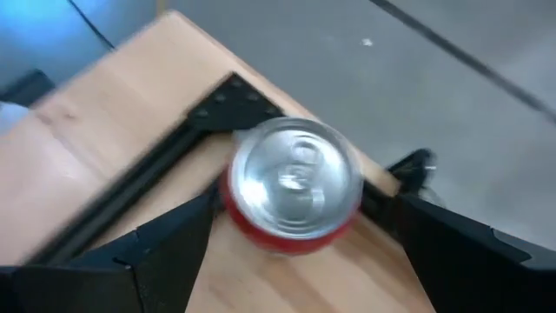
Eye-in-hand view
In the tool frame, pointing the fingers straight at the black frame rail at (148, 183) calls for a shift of 11.2 cm to the left and 3.7 cm down.
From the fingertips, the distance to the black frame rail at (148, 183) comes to 15.5 cm.
